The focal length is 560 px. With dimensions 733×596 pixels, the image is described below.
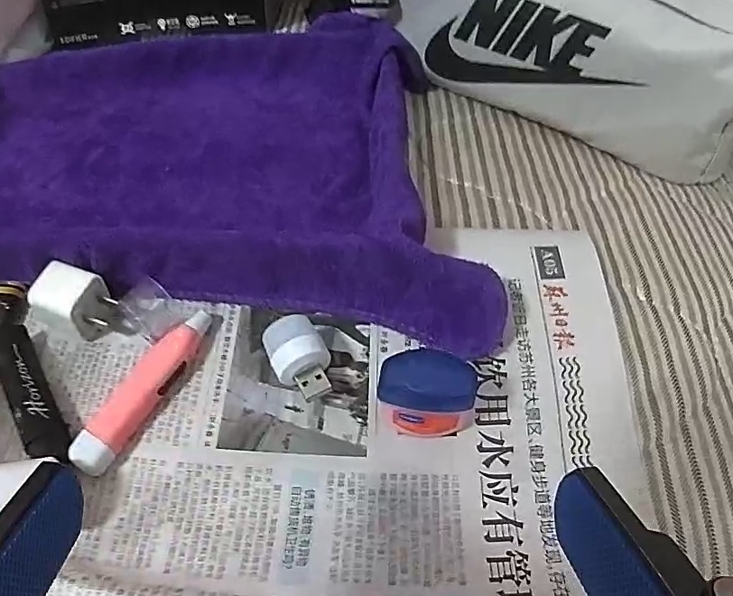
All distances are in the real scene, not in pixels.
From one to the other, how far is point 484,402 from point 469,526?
5.4 cm

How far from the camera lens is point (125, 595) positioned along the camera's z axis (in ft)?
0.52

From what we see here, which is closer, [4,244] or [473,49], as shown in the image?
[4,244]

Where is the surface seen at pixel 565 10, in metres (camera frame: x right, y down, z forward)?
(0.119, -0.167, 0.278)

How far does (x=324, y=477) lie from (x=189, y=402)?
6.7 cm

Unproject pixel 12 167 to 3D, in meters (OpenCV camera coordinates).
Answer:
(-0.244, -0.093, 0.320)

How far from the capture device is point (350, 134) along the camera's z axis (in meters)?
0.33

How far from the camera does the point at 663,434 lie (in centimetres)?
21.7

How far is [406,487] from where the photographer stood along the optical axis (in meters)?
0.20

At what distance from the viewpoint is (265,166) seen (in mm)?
313

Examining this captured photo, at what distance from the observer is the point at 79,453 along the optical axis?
19.4 cm

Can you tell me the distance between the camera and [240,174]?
0.31 m

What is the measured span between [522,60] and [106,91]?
0.984 feet

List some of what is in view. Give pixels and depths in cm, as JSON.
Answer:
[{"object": "pink pen", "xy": [142, 395], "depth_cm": 21.3}]

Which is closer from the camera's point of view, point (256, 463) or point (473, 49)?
point (256, 463)

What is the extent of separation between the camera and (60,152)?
0.33 meters

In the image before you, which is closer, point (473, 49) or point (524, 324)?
point (524, 324)

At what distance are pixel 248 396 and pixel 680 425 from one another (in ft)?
0.64
